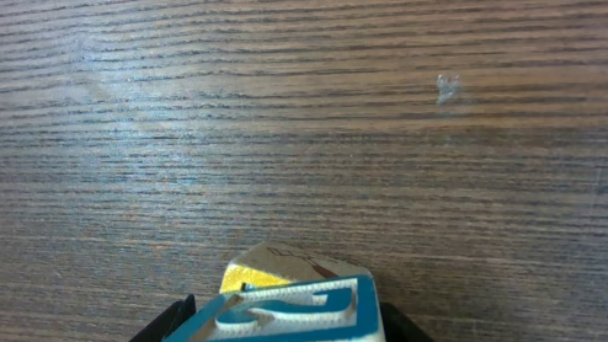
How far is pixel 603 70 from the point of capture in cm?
9.6

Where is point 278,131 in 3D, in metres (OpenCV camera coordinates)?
(-0.007, -0.011, 0.107)

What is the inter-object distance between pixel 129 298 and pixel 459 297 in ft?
0.296

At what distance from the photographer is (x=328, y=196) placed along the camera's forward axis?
0.105 metres

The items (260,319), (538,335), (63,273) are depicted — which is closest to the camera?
(260,319)

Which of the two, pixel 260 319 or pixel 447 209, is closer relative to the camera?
pixel 260 319

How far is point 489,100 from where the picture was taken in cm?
9.9

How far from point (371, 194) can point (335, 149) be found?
15 mm

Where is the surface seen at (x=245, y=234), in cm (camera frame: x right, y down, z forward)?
(-1.6, 1.7, 10.8)

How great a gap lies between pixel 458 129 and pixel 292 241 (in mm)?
51

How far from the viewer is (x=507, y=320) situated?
9.8 cm

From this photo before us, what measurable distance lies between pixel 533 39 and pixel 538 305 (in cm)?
6.4

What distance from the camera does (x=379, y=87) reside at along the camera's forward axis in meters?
0.104

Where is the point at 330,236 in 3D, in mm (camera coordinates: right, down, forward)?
(7, 17, 105)

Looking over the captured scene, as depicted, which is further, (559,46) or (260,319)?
(559,46)

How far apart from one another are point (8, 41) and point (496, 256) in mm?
156

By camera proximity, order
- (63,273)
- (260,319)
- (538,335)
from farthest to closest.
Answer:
1. (63,273)
2. (538,335)
3. (260,319)

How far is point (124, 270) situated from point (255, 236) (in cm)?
4.1

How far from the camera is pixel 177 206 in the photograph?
11.2cm

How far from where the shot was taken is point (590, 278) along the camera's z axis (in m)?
0.095

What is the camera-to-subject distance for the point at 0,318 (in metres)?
0.120

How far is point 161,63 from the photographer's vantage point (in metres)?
0.113

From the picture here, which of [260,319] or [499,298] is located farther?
[499,298]
